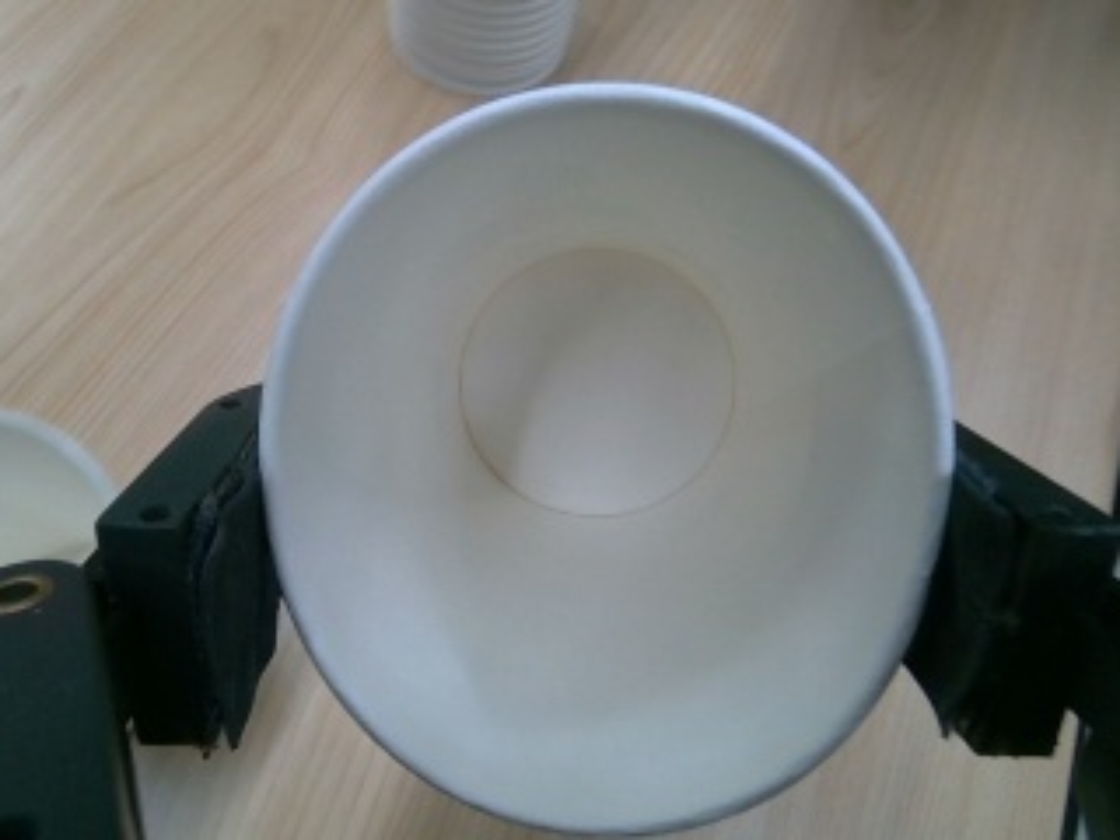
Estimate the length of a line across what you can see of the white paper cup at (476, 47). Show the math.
Actual size ≈ 6.6 cm
Edges: (397, 47), (568, 47)
Size in pixels = 568 - 397 = 171 px
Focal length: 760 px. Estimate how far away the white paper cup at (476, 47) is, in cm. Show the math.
Distance = focal length · actual size / size in pixels = 760 · 6.6 / 171 = 29.3 cm
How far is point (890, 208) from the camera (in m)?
0.294
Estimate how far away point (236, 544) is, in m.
0.079
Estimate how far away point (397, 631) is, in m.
0.090
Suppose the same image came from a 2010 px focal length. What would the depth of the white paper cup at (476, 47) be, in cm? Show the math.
Distance = focal length · actual size / size in pixels = 2010 · 6.6 / 171 = 77.6 cm
